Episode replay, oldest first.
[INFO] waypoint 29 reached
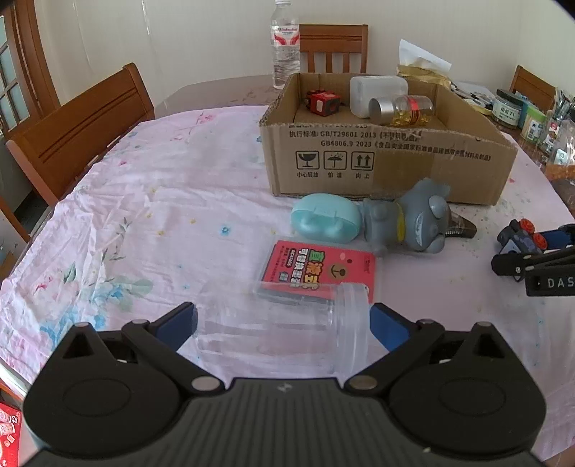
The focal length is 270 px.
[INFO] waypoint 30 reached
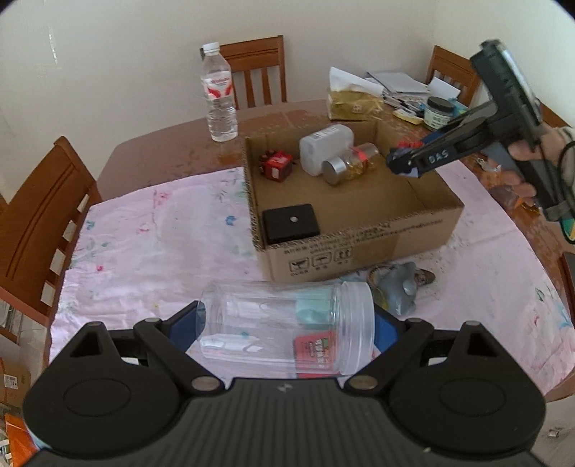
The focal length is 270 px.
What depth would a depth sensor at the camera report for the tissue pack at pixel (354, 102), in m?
0.544 metres

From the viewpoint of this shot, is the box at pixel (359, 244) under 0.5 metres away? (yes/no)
yes

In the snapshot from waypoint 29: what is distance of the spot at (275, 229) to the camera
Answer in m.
0.231 metres

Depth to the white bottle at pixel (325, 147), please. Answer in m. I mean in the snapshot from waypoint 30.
0.385 metres

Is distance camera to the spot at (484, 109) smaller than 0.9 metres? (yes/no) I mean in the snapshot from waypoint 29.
yes

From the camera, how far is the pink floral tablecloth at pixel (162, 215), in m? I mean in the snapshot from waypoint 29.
0.253 metres

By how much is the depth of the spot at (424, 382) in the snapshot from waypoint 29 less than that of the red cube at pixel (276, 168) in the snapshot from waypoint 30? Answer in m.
0.341 metres

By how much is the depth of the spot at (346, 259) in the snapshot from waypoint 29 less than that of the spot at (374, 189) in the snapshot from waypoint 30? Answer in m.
0.196 metres

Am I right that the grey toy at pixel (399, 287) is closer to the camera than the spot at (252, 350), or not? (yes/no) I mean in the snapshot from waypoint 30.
no

